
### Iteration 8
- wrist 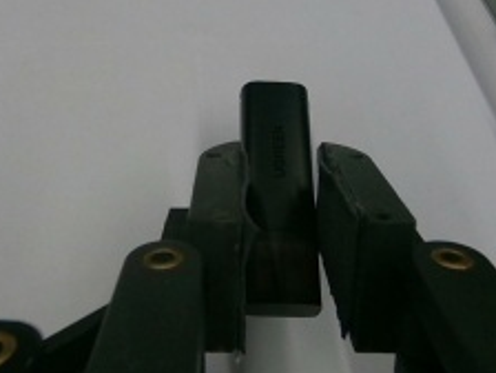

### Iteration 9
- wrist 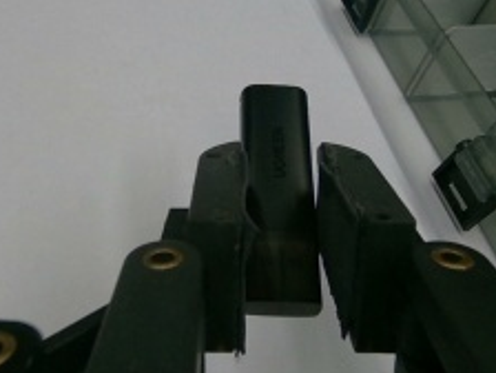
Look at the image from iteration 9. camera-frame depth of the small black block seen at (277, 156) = 3.8 inches
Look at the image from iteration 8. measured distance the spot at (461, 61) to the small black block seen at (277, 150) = 4.5 inches
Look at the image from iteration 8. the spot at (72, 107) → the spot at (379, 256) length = 4.3 inches
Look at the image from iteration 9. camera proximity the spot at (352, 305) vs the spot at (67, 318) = the spot at (352, 305)
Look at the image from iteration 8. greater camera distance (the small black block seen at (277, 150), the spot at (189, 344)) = the small black block seen at (277, 150)
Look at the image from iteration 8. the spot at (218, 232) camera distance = 2.8 inches
